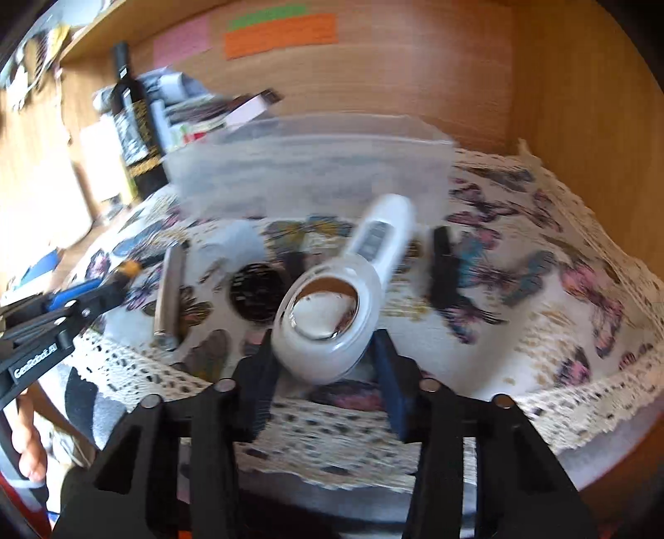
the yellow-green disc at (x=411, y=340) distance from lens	not in frame
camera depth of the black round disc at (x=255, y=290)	13.3 centimetres
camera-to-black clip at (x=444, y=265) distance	14.3 centimetres
